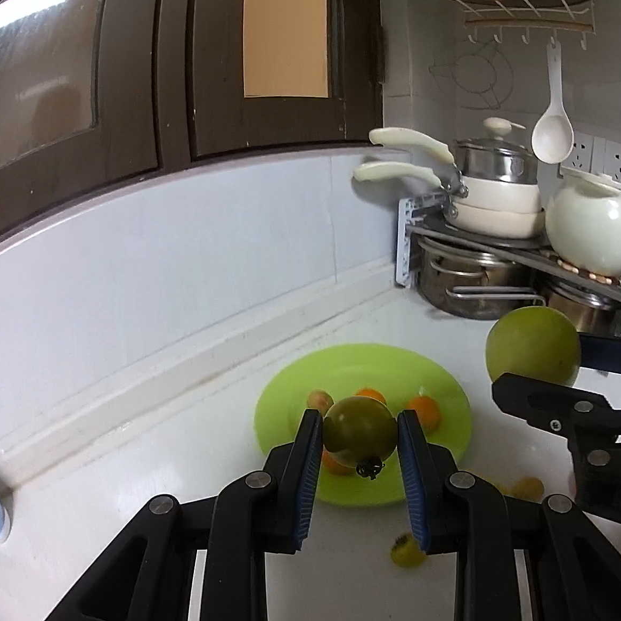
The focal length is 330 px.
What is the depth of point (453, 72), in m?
0.417
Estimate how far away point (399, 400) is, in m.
0.359
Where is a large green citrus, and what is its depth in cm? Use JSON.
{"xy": [533, 345], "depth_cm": 12.7}
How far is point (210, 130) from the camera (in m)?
0.331
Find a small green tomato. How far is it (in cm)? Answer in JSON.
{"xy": [360, 433], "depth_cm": 10.9}
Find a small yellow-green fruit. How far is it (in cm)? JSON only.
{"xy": [406, 551], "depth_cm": 19.8}
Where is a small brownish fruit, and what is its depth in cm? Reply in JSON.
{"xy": [321, 398], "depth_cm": 33.0}
